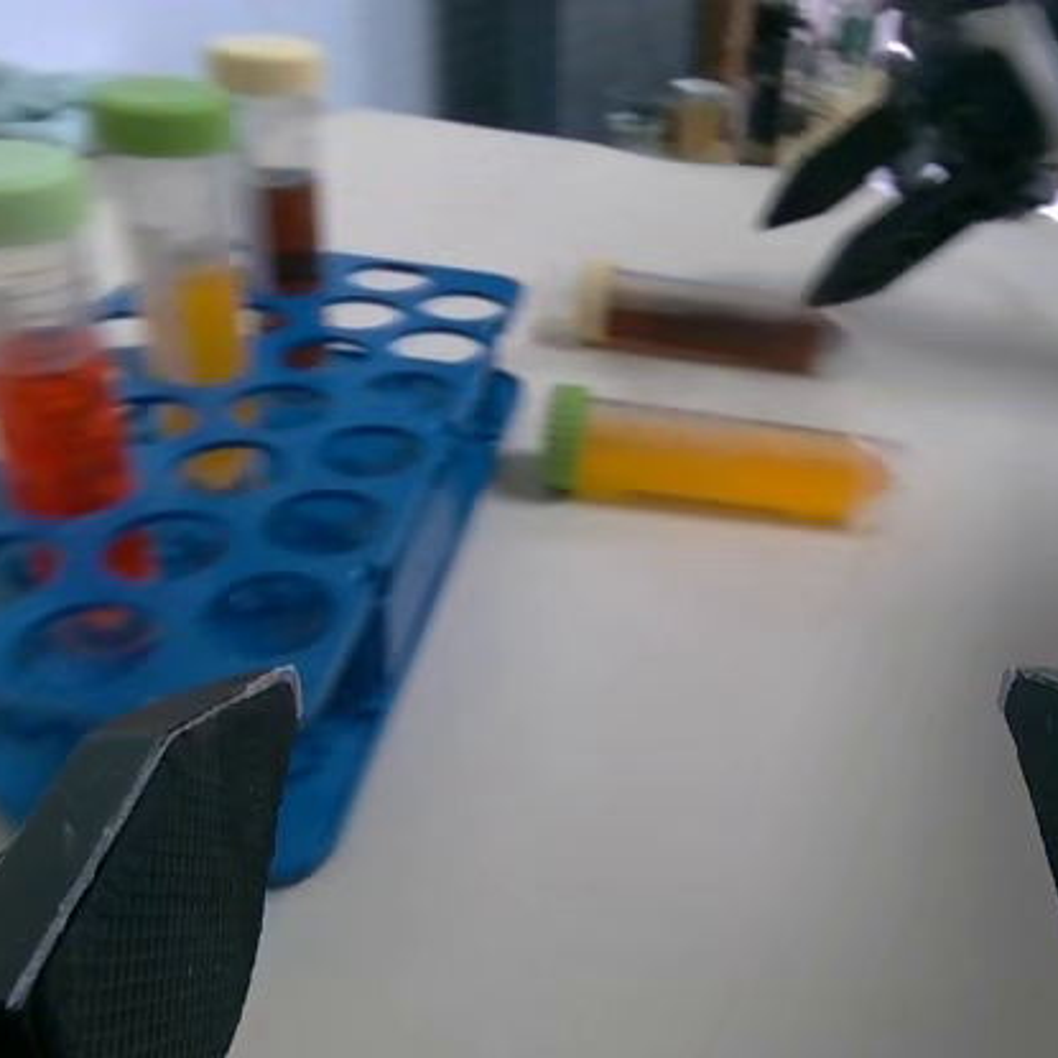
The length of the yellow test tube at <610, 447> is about 10.8 cm.
